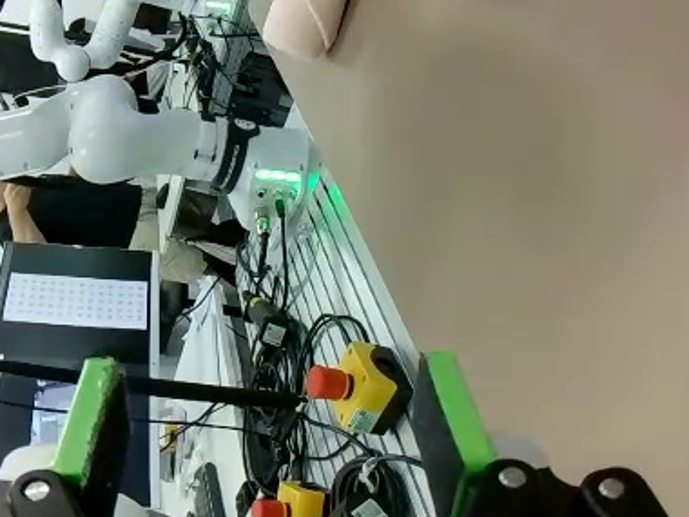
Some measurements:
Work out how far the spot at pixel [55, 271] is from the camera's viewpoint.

About 136.0 centimetres from the camera.

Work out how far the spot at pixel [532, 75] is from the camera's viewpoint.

About 38.2 centimetres from the camera.

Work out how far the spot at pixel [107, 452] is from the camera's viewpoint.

About 11.6 centimetres from the camera.

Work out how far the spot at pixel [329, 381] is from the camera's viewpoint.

About 70.4 centimetres from the camera.

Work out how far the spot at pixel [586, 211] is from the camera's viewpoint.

About 32.9 centimetres from the camera.

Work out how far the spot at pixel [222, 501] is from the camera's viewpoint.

About 111.9 centimetres from the camera.

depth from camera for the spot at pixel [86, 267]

About 139.6 centimetres.

